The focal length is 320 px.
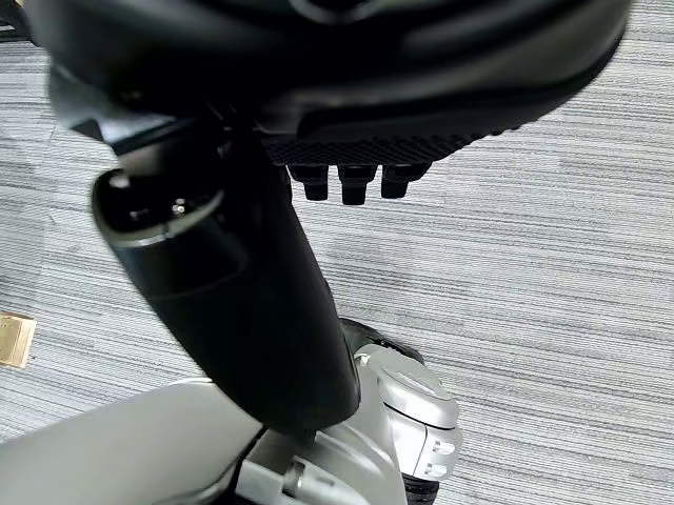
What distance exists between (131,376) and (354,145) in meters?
0.799

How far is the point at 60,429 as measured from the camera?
11.2cm

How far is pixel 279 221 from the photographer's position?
0.058m

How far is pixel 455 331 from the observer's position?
568 millimetres

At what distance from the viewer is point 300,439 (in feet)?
0.355

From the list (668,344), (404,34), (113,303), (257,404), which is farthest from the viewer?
(113,303)

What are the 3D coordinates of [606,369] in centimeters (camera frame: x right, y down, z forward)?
(45.2, 17.8, 52.8)

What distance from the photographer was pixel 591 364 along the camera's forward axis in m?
0.532

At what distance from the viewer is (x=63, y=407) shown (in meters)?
0.689

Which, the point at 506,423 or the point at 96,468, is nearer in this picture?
the point at 96,468

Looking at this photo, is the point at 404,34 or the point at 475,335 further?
the point at 475,335

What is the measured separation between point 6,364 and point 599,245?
127.7 cm

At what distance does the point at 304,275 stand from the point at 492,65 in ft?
0.155

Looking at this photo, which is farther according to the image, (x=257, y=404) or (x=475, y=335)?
(x=475, y=335)

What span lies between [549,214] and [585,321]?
19.6cm

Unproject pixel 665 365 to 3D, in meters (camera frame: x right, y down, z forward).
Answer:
(0.545, 0.169, 0.515)

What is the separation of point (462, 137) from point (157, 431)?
0.135 meters

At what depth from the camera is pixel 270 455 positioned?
4.08 inches

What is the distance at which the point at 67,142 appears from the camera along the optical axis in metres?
0.859

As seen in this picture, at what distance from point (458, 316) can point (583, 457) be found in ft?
0.969

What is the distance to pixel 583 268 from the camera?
55.3cm

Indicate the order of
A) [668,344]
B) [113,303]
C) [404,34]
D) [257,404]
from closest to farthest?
[404,34]
[257,404]
[668,344]
[113,303]

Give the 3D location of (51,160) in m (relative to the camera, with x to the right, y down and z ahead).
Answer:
(-0.771, -0.279, 0.856)
